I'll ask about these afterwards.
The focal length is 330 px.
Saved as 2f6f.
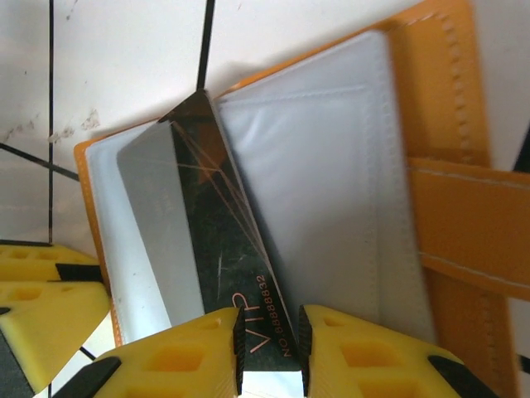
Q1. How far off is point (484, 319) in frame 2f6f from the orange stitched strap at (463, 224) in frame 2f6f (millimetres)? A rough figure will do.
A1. 22 millimeters

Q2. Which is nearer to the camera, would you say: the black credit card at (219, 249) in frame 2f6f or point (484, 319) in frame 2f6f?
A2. point (484, 319) in frame 2f6f

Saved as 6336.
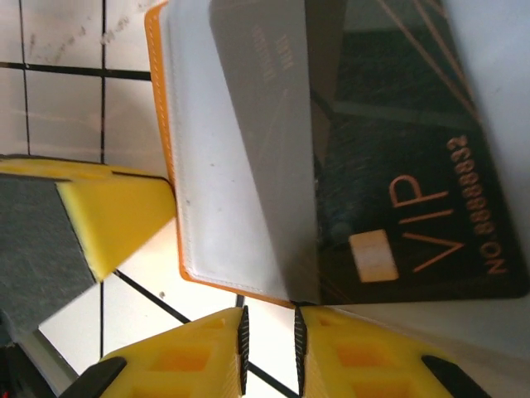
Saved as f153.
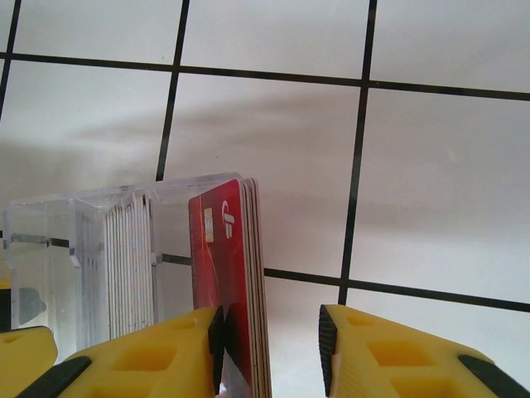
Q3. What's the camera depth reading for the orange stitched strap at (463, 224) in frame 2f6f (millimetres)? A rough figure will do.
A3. 69 millimeters

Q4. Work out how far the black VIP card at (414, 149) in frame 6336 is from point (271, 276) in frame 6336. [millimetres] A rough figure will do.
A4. 57 millimeters

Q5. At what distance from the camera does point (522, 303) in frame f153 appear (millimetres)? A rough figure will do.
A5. 150 millimeters

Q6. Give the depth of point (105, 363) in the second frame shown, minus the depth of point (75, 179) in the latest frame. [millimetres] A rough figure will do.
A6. -113 millimeters

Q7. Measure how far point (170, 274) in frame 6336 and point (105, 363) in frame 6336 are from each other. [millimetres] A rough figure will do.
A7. 83 millimeters

